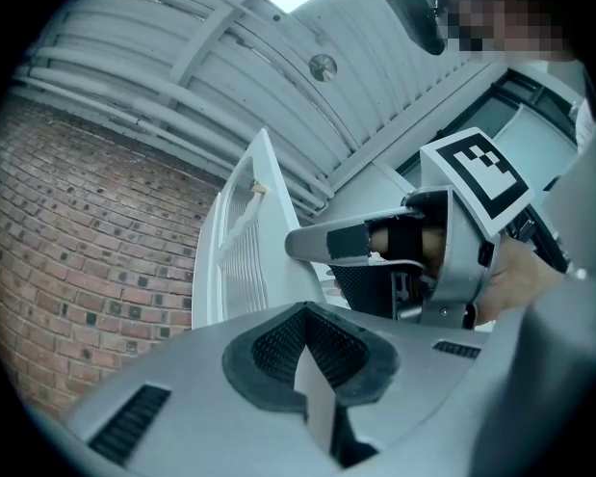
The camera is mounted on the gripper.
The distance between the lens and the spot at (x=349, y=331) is 68 millimetres.
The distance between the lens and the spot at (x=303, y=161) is 1503 millimetres.
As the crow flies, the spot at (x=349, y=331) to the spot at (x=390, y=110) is 2087 millimetres.
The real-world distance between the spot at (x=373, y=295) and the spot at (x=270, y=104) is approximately 1494 millimetres.
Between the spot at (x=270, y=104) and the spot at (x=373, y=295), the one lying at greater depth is the spot at (x=270, y=104).
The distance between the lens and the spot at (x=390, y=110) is 1123 millimetres.
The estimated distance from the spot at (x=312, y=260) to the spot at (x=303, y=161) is 1650 millimetres.
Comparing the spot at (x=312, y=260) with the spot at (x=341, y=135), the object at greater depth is the spot at (x=341, y=135).
